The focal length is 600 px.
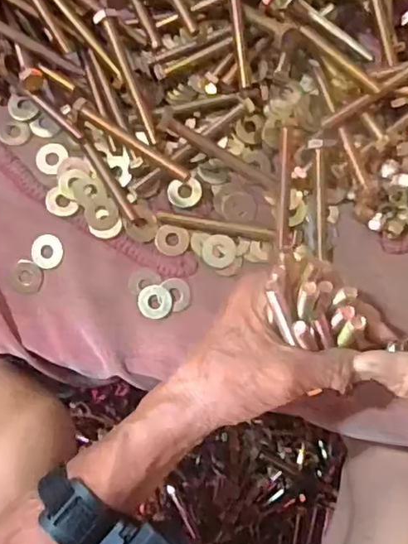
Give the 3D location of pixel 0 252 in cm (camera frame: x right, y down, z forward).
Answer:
(-15.0, -1.5, 42.9)

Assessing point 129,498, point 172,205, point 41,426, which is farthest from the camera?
point 172,205

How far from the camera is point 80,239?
0.433 metres

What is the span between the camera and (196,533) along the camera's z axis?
0.678 metres

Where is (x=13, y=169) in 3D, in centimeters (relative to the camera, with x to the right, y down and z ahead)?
(-14.2, -7.6, 43.8)

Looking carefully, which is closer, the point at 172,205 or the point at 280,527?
the point at 172,205

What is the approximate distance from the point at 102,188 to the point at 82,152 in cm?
3.2

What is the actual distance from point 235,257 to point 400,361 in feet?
0.520

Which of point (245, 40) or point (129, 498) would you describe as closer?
point (129, 498)

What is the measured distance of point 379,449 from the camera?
521 millimetres

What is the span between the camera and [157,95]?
17.66 inches

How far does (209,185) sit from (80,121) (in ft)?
0.348

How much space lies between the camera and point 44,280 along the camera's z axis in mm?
433

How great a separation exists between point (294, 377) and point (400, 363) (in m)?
0.063

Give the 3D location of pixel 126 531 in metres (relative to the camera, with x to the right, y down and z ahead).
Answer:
(-0.049, 0.163, 0.362)

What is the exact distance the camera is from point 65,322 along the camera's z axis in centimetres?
43.3

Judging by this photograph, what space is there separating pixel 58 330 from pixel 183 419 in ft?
0.421

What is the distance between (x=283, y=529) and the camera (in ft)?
2.217

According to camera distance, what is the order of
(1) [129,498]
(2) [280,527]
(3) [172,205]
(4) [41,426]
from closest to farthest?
(1) [129,498]
(4) [41,426]
(3) [172,205]
(2) [280,527]

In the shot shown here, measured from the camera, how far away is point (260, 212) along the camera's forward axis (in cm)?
45.1

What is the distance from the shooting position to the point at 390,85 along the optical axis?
0.425 m

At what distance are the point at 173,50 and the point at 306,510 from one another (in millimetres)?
528

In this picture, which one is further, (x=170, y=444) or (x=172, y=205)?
(x=172, y=205)
